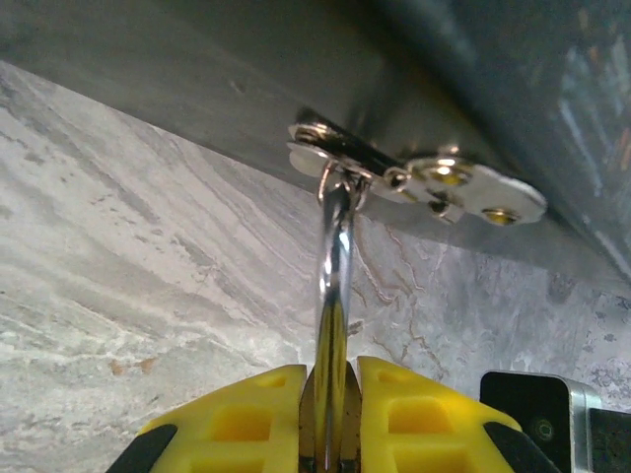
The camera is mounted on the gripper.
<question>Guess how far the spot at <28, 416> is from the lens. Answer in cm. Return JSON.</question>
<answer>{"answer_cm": 8.9}</answer>
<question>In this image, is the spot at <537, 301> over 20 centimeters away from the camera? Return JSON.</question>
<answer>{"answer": true}</answer>
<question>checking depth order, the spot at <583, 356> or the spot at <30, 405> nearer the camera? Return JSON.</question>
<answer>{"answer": "spot at <30, 405>"}</answer>
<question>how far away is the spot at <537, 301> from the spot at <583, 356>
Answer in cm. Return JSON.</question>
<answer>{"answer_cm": 24.1}</answer>
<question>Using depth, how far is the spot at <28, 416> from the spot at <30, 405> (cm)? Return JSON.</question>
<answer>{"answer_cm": 0.3}</answer>
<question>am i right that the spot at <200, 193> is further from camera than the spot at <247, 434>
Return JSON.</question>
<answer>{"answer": true}</answer>
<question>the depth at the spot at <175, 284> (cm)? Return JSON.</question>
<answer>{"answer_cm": 10.8}</answer>
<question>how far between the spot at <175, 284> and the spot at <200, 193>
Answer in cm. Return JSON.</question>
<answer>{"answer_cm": 2.6}</answer>
